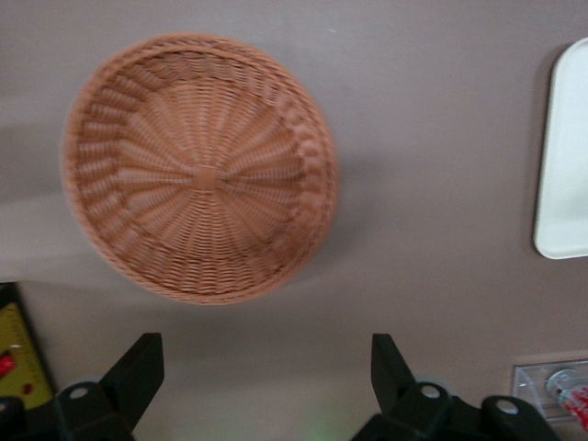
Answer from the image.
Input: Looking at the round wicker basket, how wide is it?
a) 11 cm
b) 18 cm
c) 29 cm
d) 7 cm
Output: c
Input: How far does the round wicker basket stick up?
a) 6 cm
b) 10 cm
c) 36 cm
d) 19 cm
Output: a
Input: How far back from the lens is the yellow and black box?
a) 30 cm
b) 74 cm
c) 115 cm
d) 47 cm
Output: d
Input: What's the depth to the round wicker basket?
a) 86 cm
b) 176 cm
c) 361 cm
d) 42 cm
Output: d
